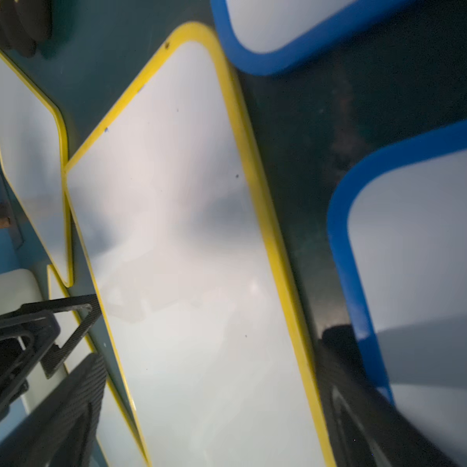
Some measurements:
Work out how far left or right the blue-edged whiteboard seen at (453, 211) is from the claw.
right by 60 mm
